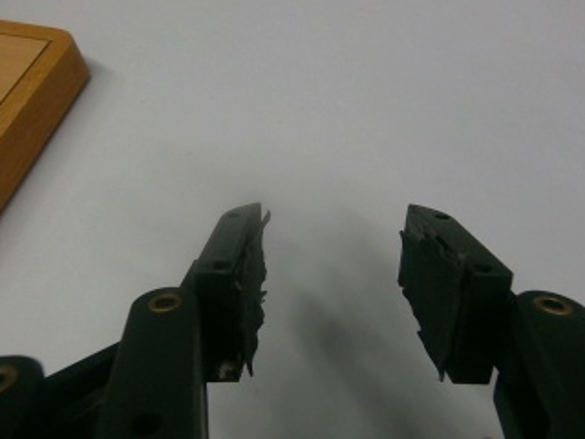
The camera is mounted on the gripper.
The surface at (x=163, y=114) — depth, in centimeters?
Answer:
Approximately 17.7 cm.
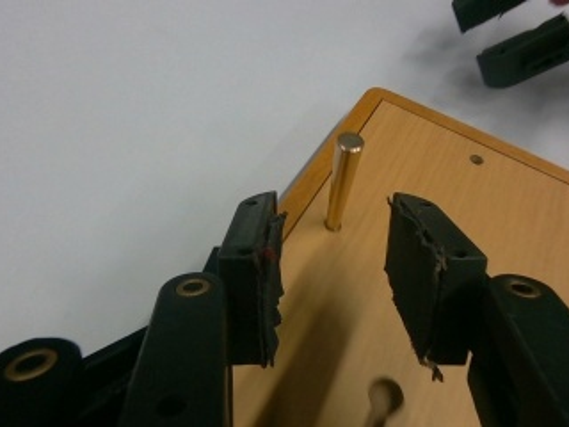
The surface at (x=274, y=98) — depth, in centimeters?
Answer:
Approximately 20.8 cm.
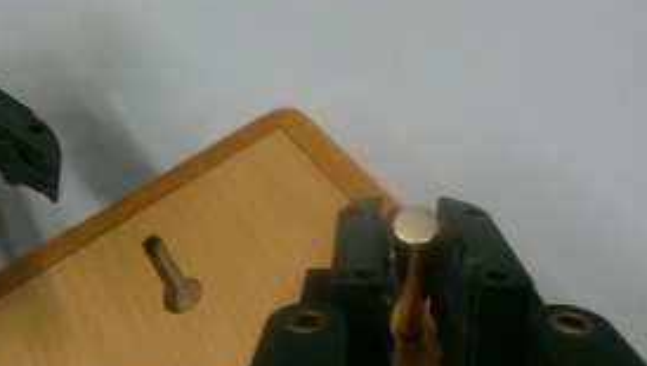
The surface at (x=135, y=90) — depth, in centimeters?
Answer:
Approximately 22.6 cm.
